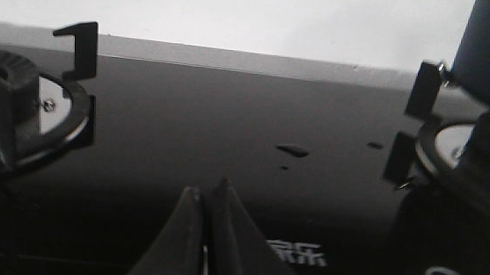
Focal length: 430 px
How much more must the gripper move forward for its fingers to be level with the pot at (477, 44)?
0.182 m
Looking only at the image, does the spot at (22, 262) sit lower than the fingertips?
yes
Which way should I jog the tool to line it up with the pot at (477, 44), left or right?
right
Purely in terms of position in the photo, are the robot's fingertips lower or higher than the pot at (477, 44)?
lower
